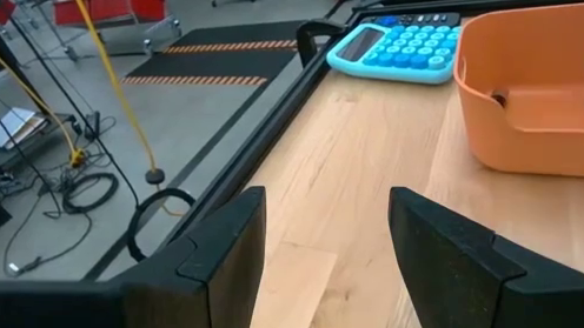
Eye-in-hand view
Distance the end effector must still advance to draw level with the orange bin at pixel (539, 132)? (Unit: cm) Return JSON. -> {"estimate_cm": 14.3}
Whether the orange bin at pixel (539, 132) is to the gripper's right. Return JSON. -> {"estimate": true}
